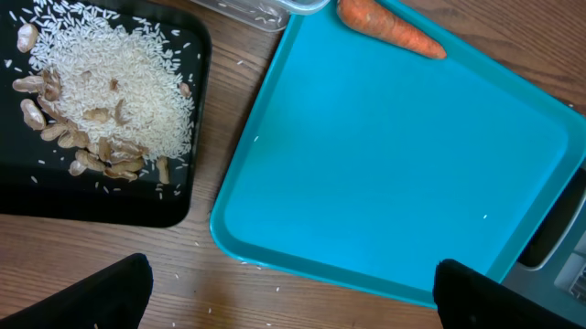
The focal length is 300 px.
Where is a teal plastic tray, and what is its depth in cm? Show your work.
Location: (407, 159)
Edge pixels: (353, 287), (458, 38)
Span in the image = √((458 - 353)² + (287 - 38)²) = 270 px
True span ≈ 30.4 cm
Distance = focal length × true span / span in the image = 300 × 30.4 / 270 = 33.8 cm
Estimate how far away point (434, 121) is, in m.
0.33
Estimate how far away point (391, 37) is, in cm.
27.3
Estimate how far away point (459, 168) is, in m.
0.36
